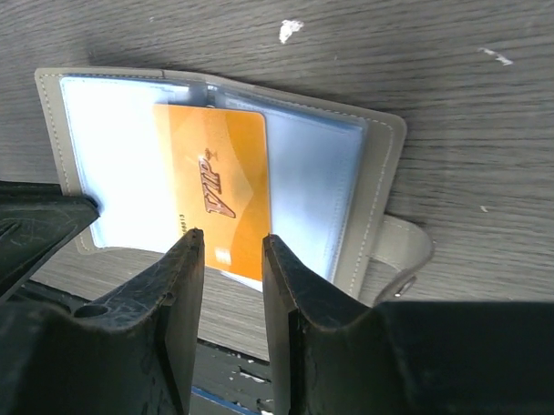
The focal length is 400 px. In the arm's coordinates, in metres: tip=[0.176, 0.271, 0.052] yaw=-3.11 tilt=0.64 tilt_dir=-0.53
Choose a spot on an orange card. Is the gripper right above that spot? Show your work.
Orange card: pixel (212, 137)
Where the gripper would land: (267, 209)
Offset right in the image: about -0.025 m
Offset up in the image: about 0.028 m
Image right, in the arm's axes = (cos(yaw), sin(yaw)) = (cos(-3.11), sin(-3.11)) = (-1.000, -0.032)
Image up, in the arm's axes = (-sin(yaw), cos(yaw)) = (0.032, -1.000)
Move = offset right * image right + offset up * image up = -0.025 * (-1.000, -0.032) + 0.028 * (0.032, -1.000) = (0.026, -0.027) m
Target = tip + move = (0.176, 0.271) + (0.026, -0.027) = (0.202, 0.244) m
Distance to move = sqrt(0.026^2 + (-0.027)^2) = 0.037 m
Lined up (within 0.02 m)? 0.037 >= 0.02, so no
